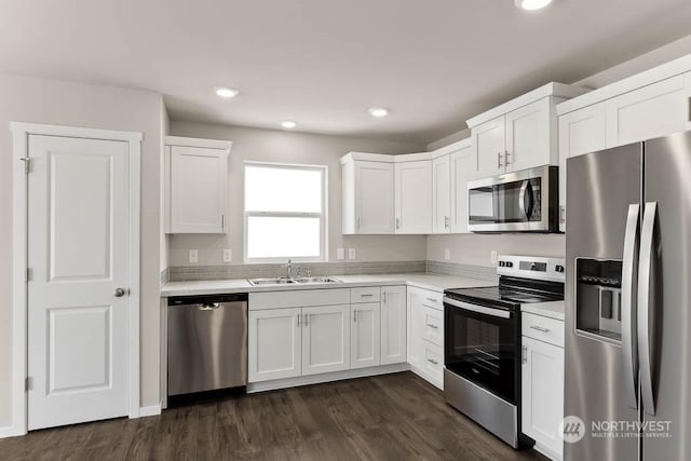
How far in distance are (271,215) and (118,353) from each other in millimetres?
1861

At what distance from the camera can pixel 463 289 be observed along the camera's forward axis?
3.02 meters

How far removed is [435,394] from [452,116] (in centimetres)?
251

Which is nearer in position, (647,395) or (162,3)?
(647,395)

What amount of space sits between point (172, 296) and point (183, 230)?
62 cm

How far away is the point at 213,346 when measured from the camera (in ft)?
10.2

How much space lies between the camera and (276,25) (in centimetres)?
201

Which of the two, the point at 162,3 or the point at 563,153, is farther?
the point at 563,153

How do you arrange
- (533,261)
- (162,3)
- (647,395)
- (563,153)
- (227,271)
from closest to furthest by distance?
(647,395)
(162,3)
(563,153)
(533,261)
(227,271)

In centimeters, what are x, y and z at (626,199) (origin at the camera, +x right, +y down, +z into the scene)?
(122, -14, 165)

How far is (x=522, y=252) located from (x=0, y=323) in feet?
12.9

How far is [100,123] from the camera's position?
110 inches

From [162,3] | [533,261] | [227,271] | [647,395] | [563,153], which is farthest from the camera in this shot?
[227,271]

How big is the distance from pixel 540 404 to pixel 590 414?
17.5 inches

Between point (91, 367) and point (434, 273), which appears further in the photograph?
point (434, 273)

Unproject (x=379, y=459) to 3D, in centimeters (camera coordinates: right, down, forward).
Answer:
(21, 140, 232)

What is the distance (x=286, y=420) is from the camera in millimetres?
2828

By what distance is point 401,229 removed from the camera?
411 centimetres

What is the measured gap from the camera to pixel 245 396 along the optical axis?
128 inches

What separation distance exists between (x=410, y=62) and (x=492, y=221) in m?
1.34

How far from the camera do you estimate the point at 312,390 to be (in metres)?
3.39

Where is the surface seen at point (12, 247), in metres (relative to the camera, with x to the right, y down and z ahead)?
(-2.30, 0.12, 2.62)

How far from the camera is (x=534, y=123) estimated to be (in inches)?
102
